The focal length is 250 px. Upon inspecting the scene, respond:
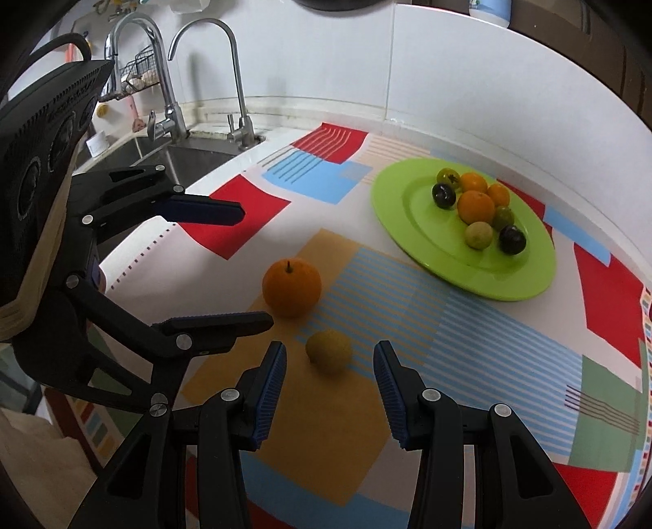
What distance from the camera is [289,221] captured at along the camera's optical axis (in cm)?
23.7

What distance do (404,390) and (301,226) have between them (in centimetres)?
18.5

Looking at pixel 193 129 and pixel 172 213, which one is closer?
pixel 172 213

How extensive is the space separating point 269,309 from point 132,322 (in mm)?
107

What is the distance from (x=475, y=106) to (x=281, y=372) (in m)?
0.379

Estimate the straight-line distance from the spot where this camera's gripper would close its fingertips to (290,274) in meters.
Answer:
0.054

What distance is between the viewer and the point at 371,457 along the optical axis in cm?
11.8

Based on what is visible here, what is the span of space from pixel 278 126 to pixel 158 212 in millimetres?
396

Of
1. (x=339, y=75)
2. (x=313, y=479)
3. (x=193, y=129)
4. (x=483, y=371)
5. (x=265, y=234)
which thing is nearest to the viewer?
(x=313, y=479)

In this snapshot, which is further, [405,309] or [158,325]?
[405,309]

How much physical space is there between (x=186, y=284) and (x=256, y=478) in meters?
0.161

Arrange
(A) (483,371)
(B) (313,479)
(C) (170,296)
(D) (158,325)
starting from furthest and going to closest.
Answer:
1. (C) (170,296)
2. (A) (483,371)
3. (B) (313,479)
4. (D) (158,325)

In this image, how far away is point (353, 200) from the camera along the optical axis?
0.842 feet

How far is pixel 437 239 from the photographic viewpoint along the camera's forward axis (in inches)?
8.58

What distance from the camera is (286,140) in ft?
1.209

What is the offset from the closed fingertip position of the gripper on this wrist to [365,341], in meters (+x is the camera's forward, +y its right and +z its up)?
(0.035, 0.023, -0.005)

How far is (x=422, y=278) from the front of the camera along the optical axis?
19.5 centimetres

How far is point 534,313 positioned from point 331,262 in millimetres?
195

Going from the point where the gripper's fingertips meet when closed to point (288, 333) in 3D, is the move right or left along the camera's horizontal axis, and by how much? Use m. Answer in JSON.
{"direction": "left", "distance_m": 0.029}

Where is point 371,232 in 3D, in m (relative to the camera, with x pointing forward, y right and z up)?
(0.227, 0.039, 0.044)

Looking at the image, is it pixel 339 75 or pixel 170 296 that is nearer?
pixel 170 296

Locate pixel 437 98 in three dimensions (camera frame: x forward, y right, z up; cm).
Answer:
(26.1, 15.1, 25.6)

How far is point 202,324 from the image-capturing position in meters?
0.098

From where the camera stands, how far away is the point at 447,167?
28.1 cm

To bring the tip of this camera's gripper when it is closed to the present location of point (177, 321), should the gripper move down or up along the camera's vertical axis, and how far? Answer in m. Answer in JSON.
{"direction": "up", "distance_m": 0.019}

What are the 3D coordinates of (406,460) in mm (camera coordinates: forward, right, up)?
(115, 45, -107)

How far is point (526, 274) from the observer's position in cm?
18.2
